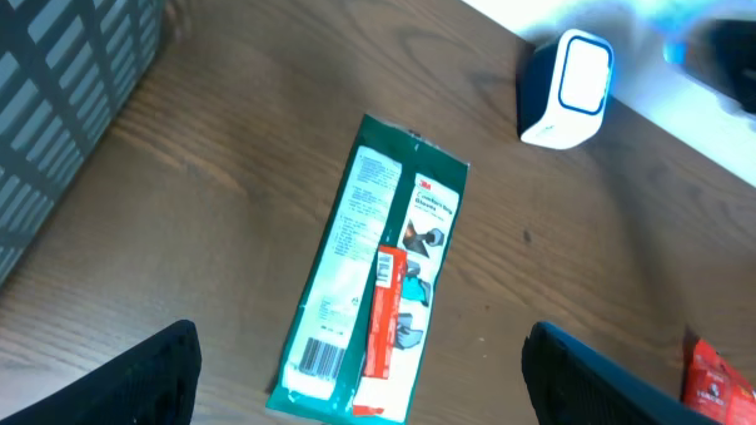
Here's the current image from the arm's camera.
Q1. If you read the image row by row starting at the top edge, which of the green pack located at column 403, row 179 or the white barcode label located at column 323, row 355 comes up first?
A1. the green pack

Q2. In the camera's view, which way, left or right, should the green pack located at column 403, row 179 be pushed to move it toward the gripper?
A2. left

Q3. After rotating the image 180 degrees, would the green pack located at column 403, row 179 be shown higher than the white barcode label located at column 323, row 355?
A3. no

